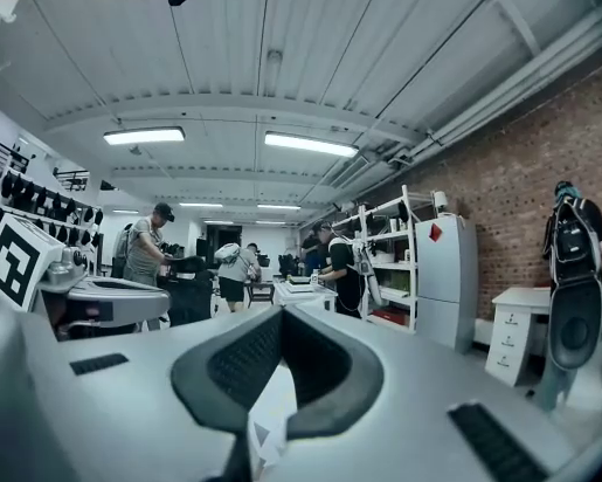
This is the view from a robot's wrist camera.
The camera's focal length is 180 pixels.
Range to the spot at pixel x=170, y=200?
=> ~398 cm.
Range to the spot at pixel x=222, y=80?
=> ~123 cm.
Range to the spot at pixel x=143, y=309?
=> ~13 cm.
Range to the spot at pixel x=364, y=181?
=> ~324 cm.
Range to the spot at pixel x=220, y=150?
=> ~251 cm.
